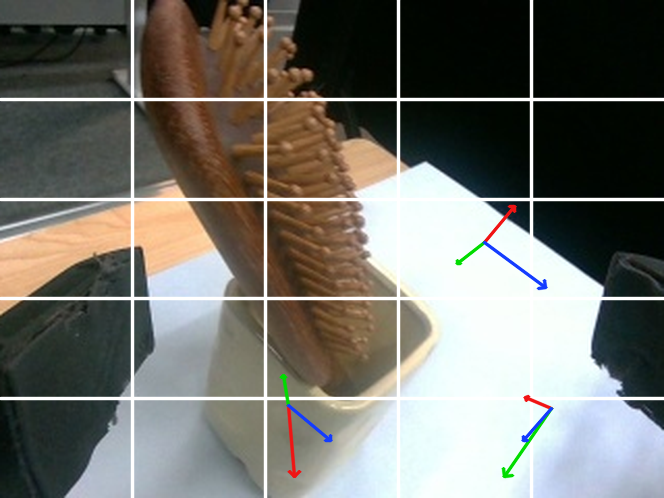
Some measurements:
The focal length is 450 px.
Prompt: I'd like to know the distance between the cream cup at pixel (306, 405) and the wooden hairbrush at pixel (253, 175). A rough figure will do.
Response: 0.10 m

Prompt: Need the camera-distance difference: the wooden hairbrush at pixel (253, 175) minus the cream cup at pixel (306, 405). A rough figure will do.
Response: -0.07 m

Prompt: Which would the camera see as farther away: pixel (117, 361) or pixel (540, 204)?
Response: pixel (540, 204)

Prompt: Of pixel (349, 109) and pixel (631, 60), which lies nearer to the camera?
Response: pixel (631, 60)

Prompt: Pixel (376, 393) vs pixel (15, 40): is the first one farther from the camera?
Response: no

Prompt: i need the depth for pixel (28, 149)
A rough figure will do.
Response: 1.27 m

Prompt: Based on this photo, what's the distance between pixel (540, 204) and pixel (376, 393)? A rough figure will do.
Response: 1.15 m

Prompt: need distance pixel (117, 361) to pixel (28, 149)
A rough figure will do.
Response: 1.49 m

